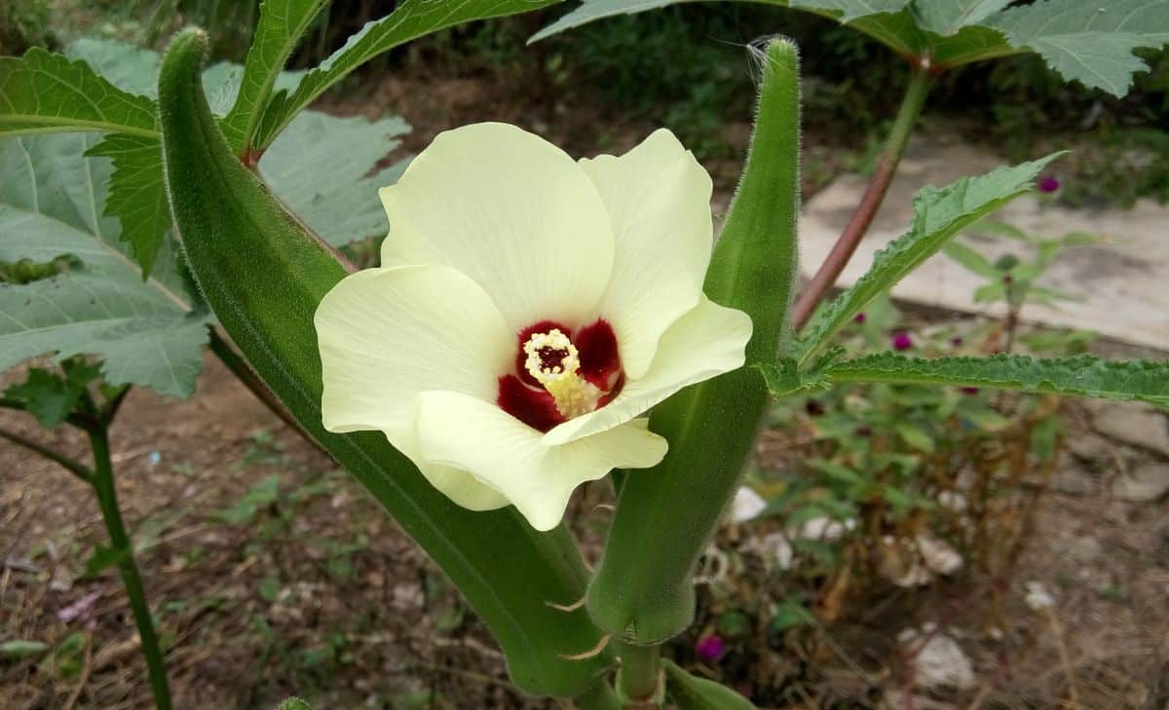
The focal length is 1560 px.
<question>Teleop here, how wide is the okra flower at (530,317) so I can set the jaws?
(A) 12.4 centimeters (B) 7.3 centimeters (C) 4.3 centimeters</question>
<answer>(B)</answer>
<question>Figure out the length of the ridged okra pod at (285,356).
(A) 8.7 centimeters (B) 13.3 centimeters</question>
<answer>(B)</answer>
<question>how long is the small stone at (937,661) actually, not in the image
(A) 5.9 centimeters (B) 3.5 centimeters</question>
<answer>(B)</answer>
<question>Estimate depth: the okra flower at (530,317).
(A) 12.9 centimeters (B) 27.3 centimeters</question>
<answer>(B)</answer>
